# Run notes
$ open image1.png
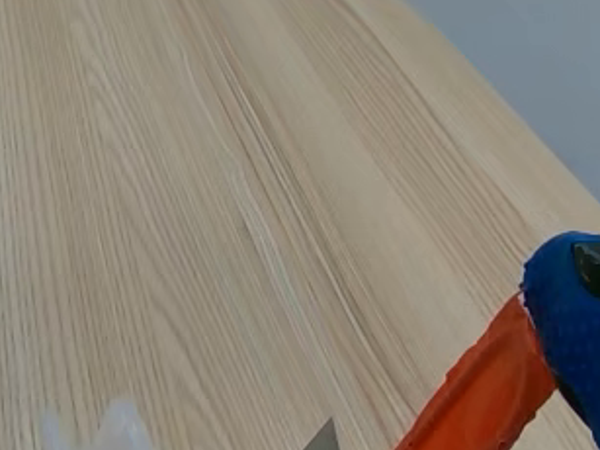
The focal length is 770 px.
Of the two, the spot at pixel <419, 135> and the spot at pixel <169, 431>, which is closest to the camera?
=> spot at pixel <169, 431>
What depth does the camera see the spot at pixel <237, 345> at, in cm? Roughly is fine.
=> 37
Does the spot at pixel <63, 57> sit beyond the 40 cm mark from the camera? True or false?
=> True
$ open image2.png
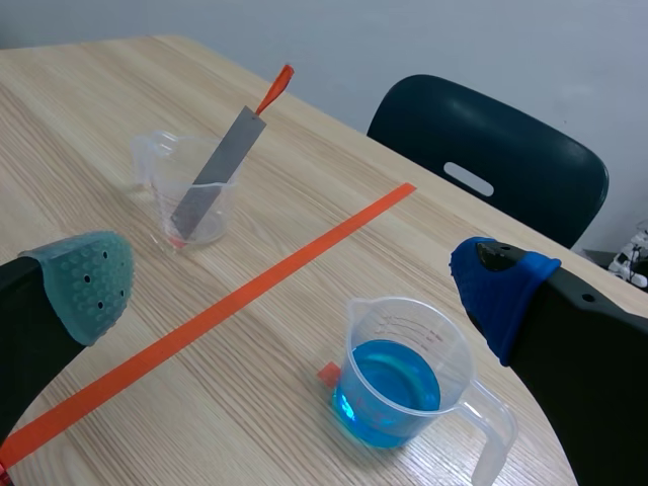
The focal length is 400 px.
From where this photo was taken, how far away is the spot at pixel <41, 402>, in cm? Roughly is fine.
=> 28
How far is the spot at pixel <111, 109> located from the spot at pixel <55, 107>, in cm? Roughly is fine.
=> 7
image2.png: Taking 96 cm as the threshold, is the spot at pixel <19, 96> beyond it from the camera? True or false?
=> False
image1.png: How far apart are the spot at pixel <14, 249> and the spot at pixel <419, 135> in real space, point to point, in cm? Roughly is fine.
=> 30
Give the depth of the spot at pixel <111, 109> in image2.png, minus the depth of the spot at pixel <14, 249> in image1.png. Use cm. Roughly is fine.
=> 20
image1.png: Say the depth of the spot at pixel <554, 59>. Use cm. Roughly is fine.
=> 94
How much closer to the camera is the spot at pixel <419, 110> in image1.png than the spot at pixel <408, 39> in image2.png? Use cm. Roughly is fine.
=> 55
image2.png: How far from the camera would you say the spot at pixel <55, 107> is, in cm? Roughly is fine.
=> 57
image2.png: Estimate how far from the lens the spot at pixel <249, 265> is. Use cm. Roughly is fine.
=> 42
